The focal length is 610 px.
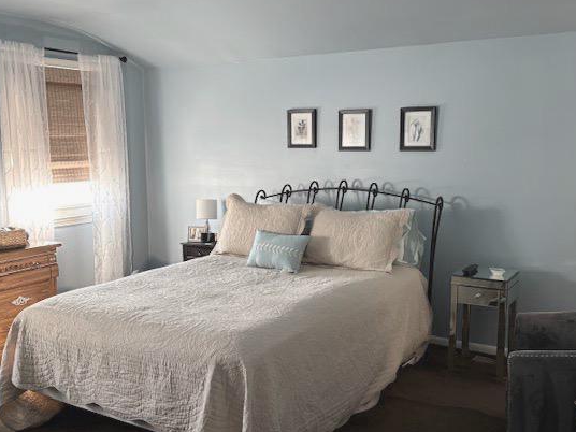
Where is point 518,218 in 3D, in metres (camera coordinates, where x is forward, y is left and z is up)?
(4.08, -1.55, -0.02)

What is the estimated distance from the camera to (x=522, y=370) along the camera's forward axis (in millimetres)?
2626

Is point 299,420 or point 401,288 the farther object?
point 401,288

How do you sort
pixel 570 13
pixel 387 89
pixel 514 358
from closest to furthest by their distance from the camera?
pixel 514 358 → pixel 570 13 → pixel 387 89

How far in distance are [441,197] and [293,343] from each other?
1.98 metres

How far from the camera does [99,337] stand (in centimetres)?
296

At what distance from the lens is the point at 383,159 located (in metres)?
4.56

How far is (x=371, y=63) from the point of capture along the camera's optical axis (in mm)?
4540

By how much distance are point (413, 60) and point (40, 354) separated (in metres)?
3.09

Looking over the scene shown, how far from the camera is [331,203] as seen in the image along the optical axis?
15.8 feet

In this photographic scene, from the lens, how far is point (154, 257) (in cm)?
598

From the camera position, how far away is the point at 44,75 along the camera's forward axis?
4.85 m

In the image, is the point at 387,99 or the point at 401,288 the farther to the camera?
the point at 387,99

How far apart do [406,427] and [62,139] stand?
361cm

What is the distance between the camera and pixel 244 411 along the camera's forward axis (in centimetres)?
251

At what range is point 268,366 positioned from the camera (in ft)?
8.52

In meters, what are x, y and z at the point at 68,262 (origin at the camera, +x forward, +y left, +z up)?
(5.22, 1.88, -0.40)

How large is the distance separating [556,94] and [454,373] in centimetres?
192

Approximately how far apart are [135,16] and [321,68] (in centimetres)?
146

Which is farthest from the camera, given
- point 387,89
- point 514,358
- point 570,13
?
point 387,89

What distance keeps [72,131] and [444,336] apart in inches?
136

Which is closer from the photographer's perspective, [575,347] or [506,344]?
[575,347]

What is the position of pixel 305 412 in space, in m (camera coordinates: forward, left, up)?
(2.78, -0.08, -0.90)
